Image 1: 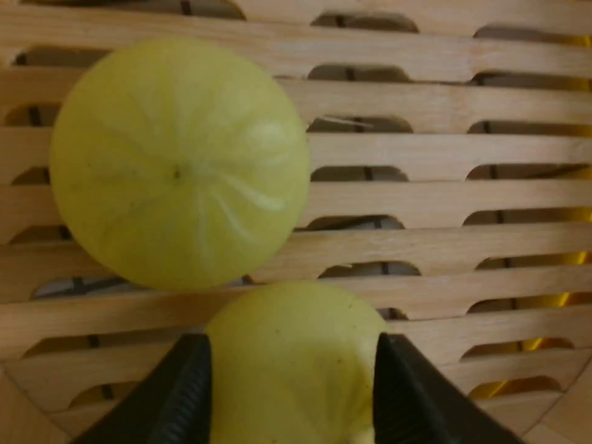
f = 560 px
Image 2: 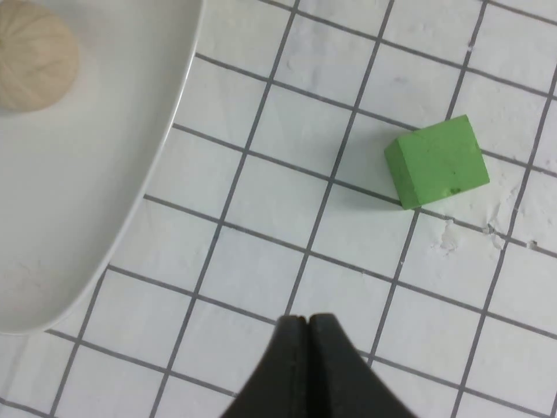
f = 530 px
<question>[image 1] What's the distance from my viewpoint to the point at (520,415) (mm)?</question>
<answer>173 mm.</answer>
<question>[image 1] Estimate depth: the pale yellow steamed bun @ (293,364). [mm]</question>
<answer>110 mm.</answer>
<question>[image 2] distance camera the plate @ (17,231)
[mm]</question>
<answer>269 mm.</answer>
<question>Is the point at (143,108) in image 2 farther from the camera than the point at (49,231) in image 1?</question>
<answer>Yes.</answer>
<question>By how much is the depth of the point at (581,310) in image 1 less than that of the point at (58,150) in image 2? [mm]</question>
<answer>96 mm.</answer>
